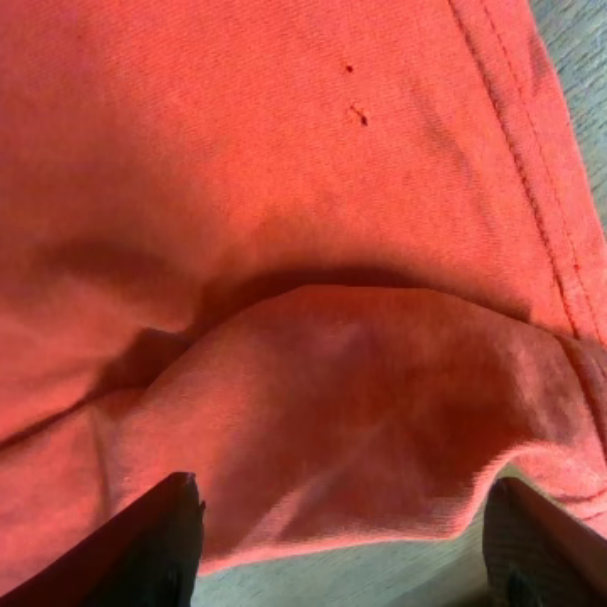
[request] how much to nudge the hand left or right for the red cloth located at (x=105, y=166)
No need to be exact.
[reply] left: 2in
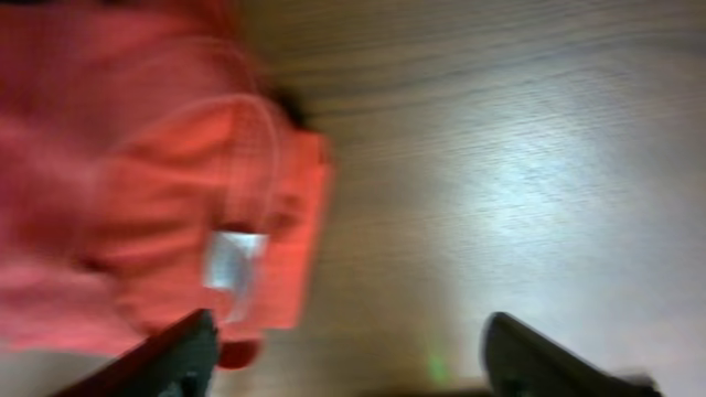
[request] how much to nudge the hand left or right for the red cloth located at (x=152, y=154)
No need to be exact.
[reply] left: 4in
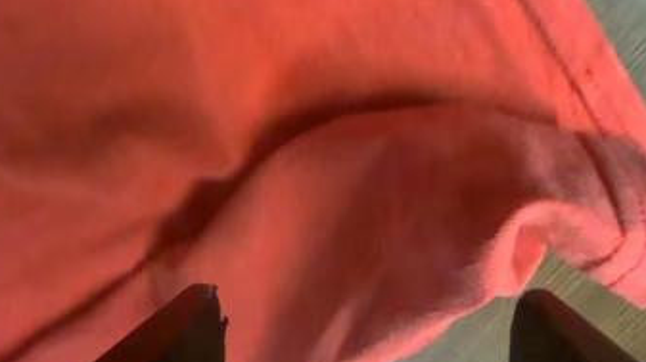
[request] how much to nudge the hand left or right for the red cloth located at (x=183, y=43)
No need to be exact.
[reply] left: 2in
